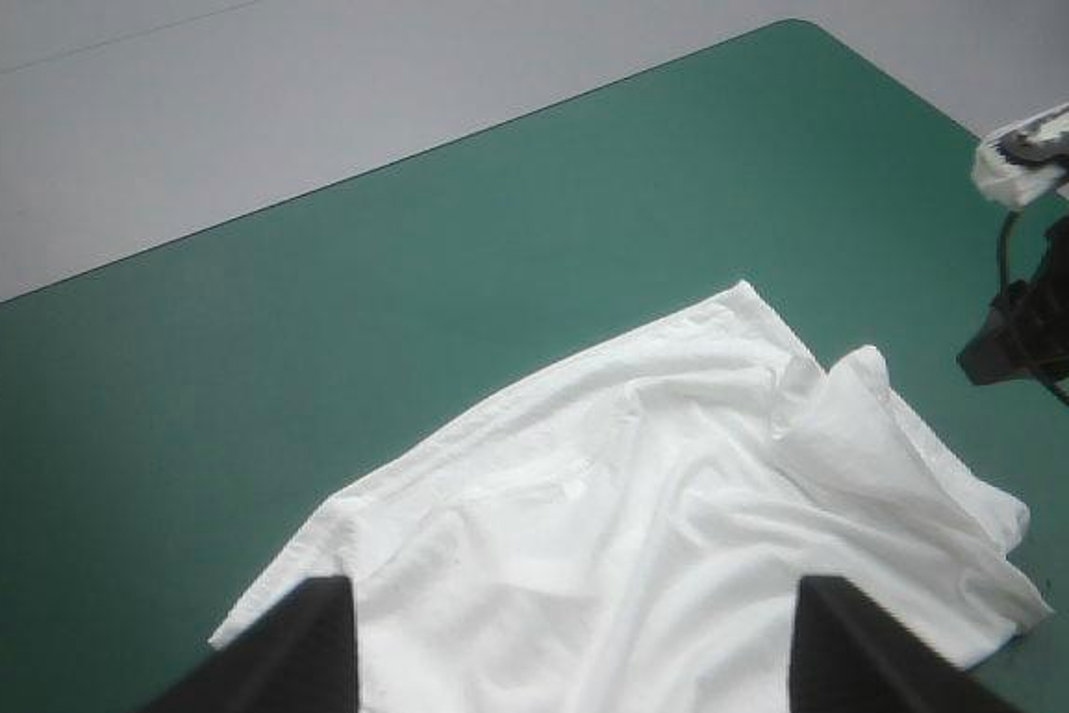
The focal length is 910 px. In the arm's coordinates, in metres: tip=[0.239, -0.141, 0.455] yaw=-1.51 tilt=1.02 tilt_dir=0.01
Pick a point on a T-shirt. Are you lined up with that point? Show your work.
T-shirt: pixel (617, 593)
Spot straight below the gripper: below the picture
Offset right in the picture ≈ 0.053 m
Offset up in the picture ≈ 0.193 m
Picture right, in the arm's axes = (cos(yaw), sin(yaw)) = (cos(-1.51), sin(-1.51)) = (0.061, -0.998)
Picture up, in the arm's axes = (-sin(yaw), cos(yaw)) = (0.998, 0.061)
Move = offset right × picture right + offset up × picture up = 0.053 × (0.061, -0.998) + 0.193 × (0.998, 0.061) = (0.196, -0.041) m
Target = tip + move = (0.239, -0.141) + (0.196, -0.041) = (0.435, -0.182) m
Distance to move = √(0.196² + (-0.041)²) = 0.200 m
Lined up (within 0.02 m)? 0.200 ≥ 0.02, so no
